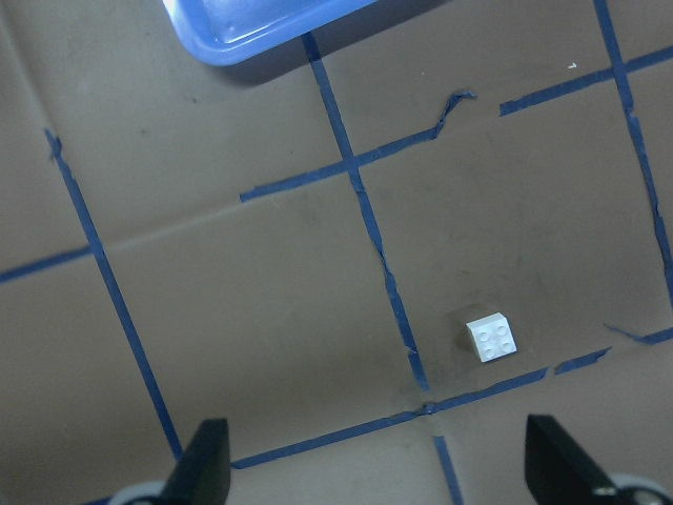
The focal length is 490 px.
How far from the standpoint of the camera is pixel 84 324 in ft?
1.466

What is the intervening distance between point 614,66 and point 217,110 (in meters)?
0.338

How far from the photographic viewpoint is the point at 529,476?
0.469ft

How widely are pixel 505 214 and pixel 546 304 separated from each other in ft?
0.296

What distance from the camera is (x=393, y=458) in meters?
0.459

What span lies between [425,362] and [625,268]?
0.639 feet

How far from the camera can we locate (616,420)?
1.479ft

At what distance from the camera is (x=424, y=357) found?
0.445 m

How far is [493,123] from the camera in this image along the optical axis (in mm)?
417

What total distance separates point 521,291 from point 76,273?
0.399 m

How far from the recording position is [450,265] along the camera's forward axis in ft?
1.423

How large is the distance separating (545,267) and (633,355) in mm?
117

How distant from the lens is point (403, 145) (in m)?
0.420

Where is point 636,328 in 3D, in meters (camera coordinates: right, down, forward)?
(0.268, 0.069, 0.439)

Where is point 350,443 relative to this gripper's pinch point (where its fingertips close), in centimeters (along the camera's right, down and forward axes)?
(-0.1, 12.1, 29.7)

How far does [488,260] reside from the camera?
1.420 ft

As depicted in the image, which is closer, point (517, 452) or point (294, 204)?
point (294, 204)

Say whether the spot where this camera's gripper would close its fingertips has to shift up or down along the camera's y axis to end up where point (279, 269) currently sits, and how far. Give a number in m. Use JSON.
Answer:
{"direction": "up", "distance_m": 0.042}

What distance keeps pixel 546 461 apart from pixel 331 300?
0.315 m

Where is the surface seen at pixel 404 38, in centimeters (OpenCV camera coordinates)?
(5.5, -17.9, 40.9)

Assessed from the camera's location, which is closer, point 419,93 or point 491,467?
point 419,93

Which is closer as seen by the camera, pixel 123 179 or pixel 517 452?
pixel 123 179

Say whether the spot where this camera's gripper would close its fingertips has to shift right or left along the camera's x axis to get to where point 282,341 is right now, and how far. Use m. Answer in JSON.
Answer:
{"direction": "left", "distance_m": 0.063}

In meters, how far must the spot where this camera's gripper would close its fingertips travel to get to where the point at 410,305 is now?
0.284

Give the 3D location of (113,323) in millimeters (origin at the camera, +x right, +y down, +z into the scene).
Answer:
(-206, 65, 446)
